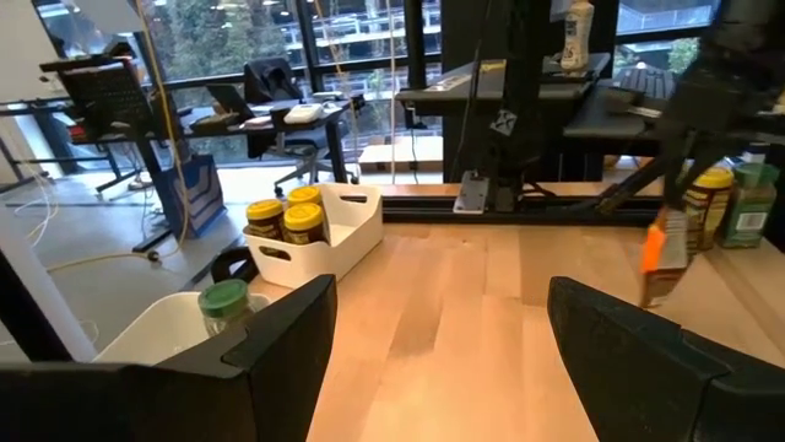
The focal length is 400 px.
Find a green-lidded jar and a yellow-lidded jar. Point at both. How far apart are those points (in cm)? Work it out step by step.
Green-lidded jar: at (753, 195), depth ~ 49.5 cm
Yellow-lidded jar: at (303, 216), depth ~ 50.5 cm
Difference across the image ~ 56.9 cm
Depth difference = 50.5 - 49.5 = 1.0 cm
Total distance = sqrt(difference across the image**2 + depth difference**2) = sqrt(56.9**2 + 1.0**2) = 56.9 cm
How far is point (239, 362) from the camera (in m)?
0.061
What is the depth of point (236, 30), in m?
3.316
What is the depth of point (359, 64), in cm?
336.3
